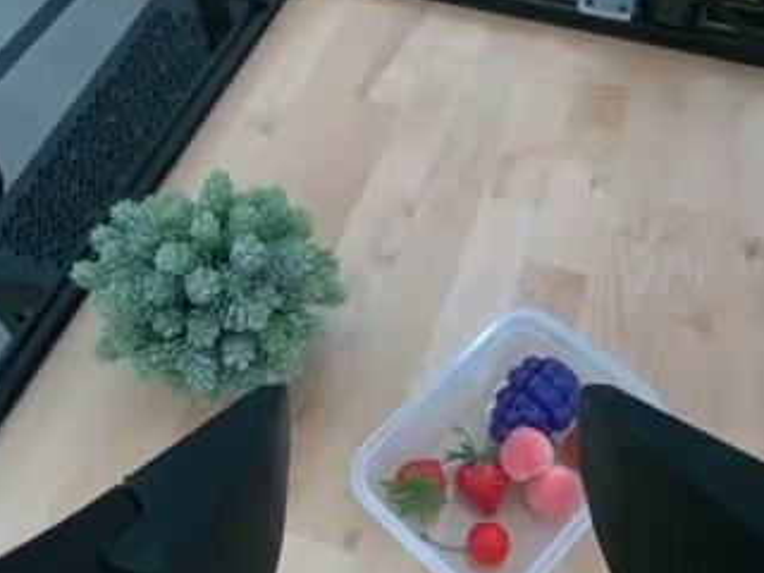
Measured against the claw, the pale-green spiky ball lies left.
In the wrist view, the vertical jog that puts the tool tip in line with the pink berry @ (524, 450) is 20 centimeters down.
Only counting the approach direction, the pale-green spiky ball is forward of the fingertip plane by 30 centimeters.
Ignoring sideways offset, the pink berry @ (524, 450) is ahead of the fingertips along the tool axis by 31 centimeters.
